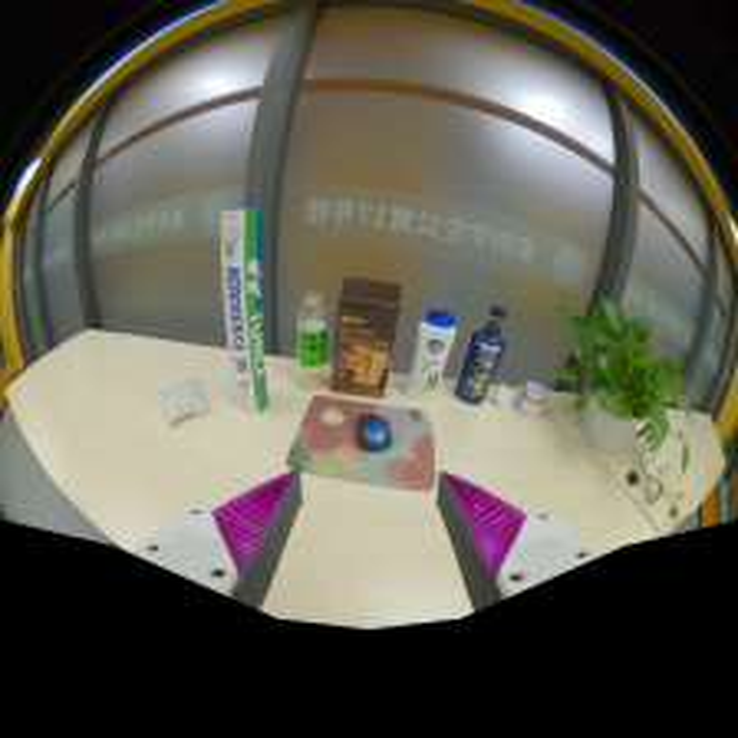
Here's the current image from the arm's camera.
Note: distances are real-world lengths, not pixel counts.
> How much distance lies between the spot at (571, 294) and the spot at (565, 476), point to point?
51.9 cm
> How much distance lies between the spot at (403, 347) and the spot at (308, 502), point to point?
52.4 cm
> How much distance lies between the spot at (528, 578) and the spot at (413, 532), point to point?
36.6 cm
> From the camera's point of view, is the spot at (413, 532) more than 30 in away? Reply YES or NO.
NO
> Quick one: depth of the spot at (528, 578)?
5.6 cm
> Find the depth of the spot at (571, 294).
67.2 cm
